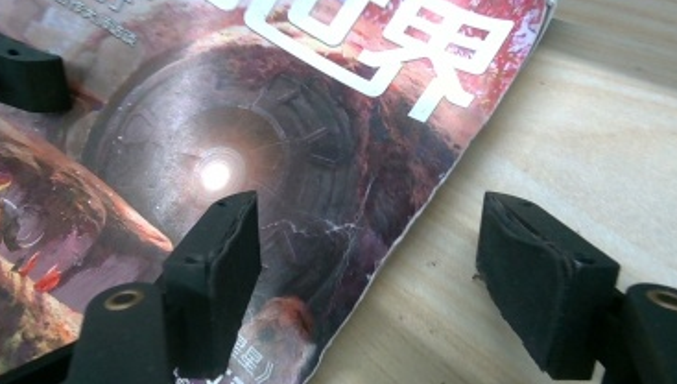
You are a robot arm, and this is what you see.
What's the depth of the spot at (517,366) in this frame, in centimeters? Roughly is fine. 10 cm
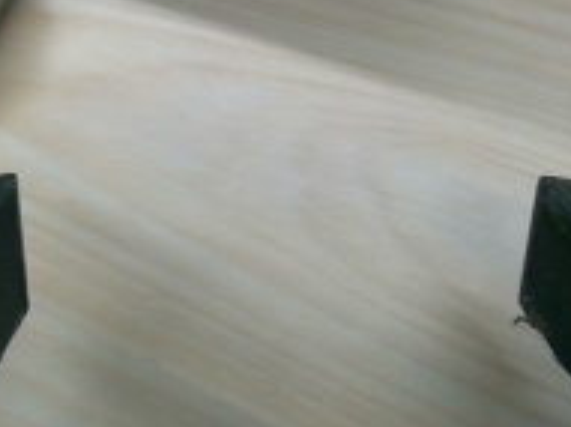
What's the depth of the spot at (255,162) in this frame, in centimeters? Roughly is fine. 13 cm
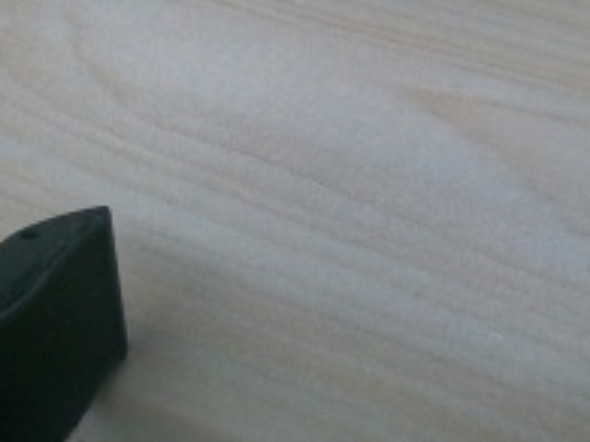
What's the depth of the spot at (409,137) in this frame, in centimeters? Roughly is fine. 11 cm
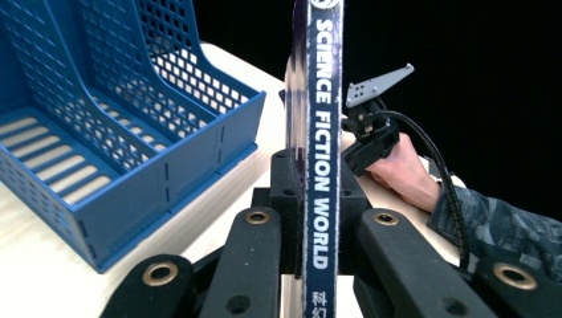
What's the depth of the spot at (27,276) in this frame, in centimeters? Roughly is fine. 25 cm
